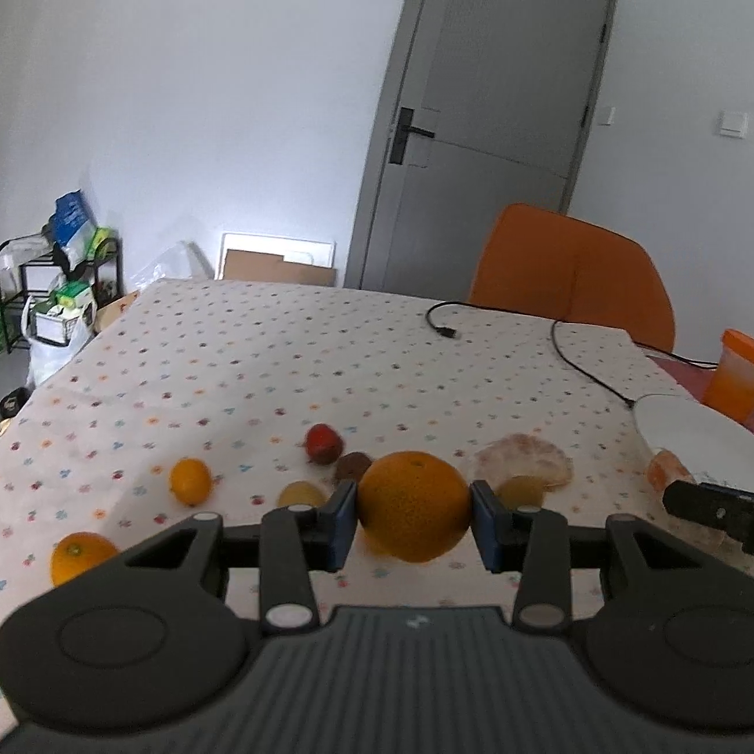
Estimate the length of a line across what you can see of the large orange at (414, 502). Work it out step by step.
Real size ~ 3.7 cm
Edge pixels: (414, 452), (414, 562)
Apparent size = 562 - 452 = 110 px
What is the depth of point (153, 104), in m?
1.18
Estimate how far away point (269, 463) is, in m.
0.25
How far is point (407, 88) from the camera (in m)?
1.35
